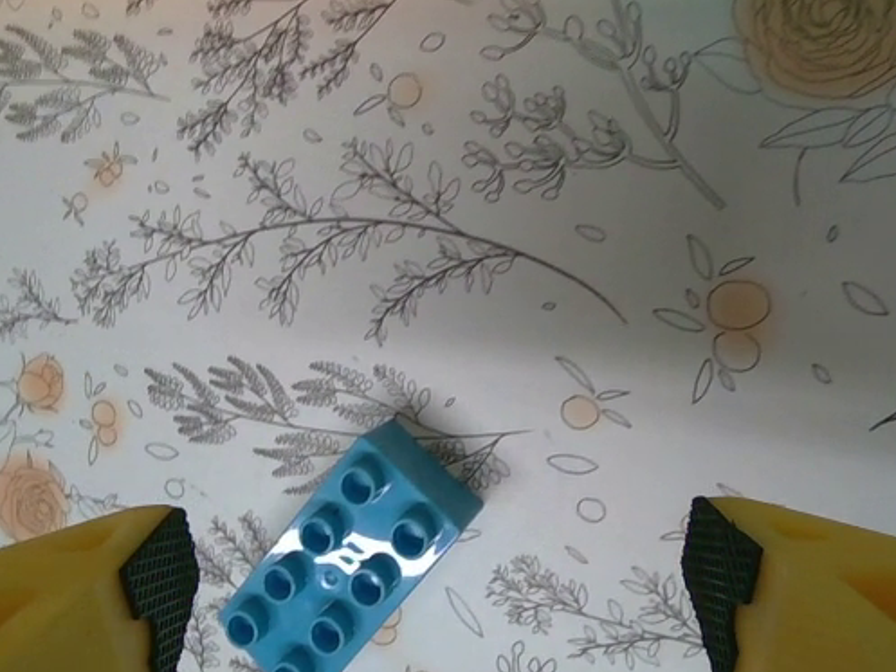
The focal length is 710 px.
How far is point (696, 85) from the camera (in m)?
0.156
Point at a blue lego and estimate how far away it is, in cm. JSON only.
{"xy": [386, 510], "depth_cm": 15.9}
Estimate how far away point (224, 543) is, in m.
0.195
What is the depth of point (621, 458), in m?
0.161
